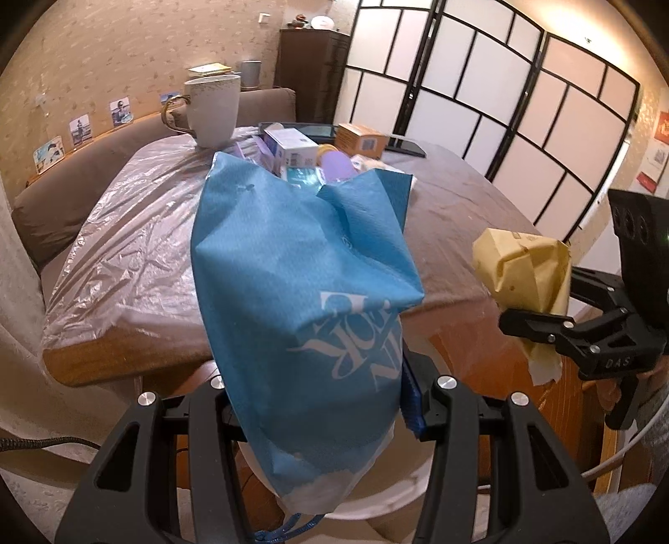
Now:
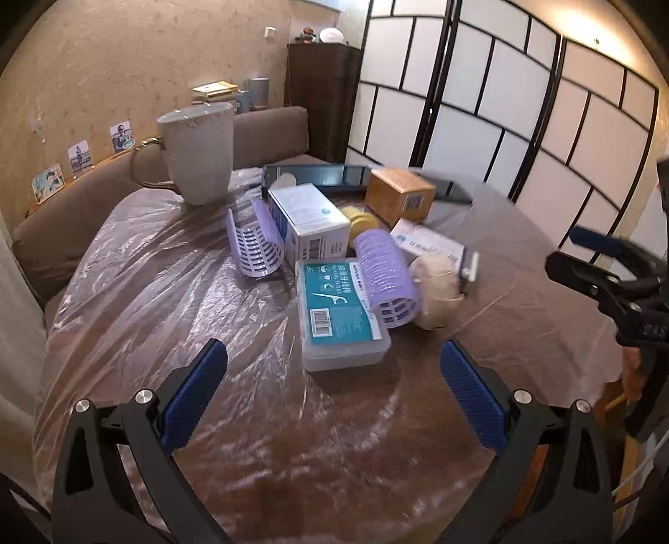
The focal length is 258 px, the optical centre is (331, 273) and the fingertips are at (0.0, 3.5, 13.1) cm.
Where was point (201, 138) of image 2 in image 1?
[218, 97]
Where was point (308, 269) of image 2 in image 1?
[289, 169]
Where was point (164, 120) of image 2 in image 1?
[190, 84]
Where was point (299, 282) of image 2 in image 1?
[283, 175]
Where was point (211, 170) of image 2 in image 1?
[222, 121]
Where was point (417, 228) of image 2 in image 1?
[369, 159]
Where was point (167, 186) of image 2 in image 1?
[188, 131]
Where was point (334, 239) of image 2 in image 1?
[307, 156]
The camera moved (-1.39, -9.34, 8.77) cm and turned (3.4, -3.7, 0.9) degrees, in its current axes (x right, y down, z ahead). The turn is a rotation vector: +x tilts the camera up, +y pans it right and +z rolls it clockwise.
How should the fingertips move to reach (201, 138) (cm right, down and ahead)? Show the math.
In image 1: (218, 97)
Lens distortion: too large to triangulate
Depth ≈ 21.1 cm
Right of the camera ≈ -13.2 cm
Down from the camera ≈ -13.7 cm
From the fingertips = (right, down, depth) − fingertips = (-13.2, -13.7, 21.1) − (0.0, 3.5, 13.1) = (-13.2, -17.2, 8.0) cm
Between the fingers? no
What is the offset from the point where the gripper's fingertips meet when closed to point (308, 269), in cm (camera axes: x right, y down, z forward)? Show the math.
In image 1: (289, 169)
Lens distortion: too large to triangulate
Depth ≈ 18.4 cm
Right of the camera = (x − centre x) × depth ÷ focal length = (308 − 331) × 18.4 ÷ 258 = -1.6 cm
Down from the camera = (y − centre y) × depth ÷ focal length = (269 − 273) × 18.4 ÷ 258 = -0.3 cm
From the fingertips = (right, down, depth) − fingertips = (-1.6, -0.3, 18.4) − (0.0, 3.5, 13.1) = (-1.6, -3.8, 5.3) cm
Between the fingers? no
